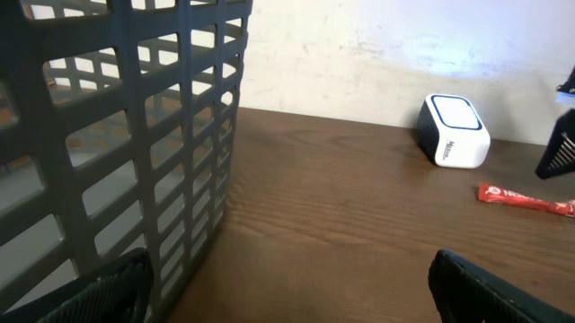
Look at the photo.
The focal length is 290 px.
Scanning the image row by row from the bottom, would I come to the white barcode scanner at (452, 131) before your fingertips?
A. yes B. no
B.
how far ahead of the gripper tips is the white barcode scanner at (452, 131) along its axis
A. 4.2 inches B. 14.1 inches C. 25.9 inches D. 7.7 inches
B.
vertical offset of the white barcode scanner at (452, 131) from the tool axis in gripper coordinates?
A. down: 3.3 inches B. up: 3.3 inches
A.
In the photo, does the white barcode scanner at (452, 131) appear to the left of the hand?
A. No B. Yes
A.
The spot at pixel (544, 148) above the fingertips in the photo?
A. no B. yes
B.
